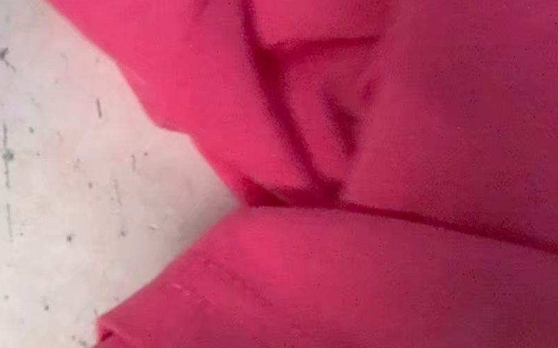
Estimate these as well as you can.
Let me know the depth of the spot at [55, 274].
approx. 12.2cm
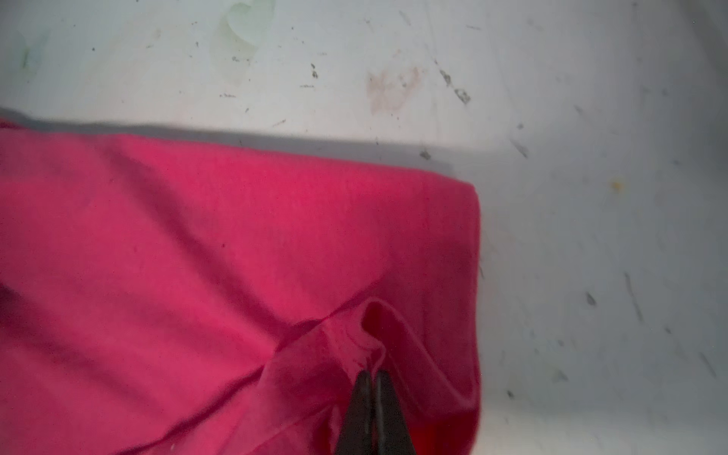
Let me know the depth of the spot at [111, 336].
approx. 13.3cm
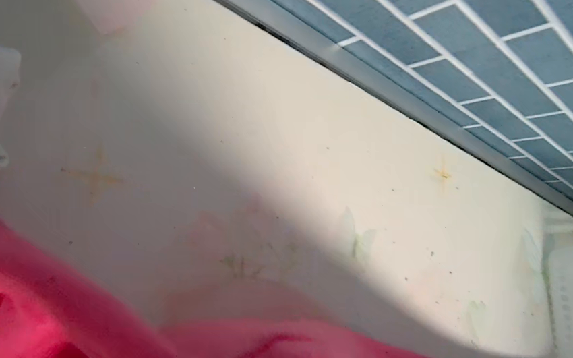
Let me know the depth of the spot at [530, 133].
approx. 50.4cm
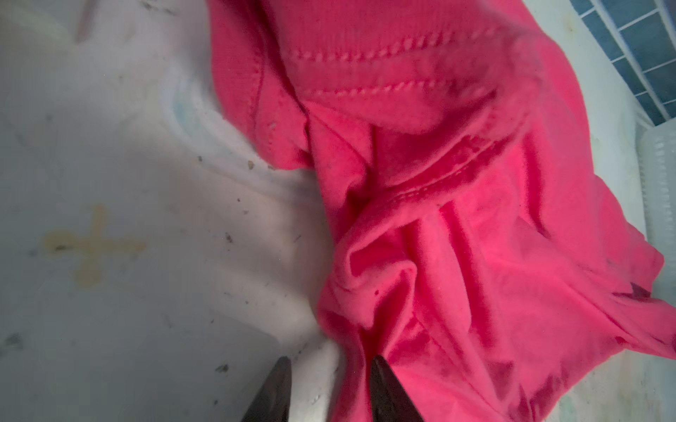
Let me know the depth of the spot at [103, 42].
approx. 7.8cm
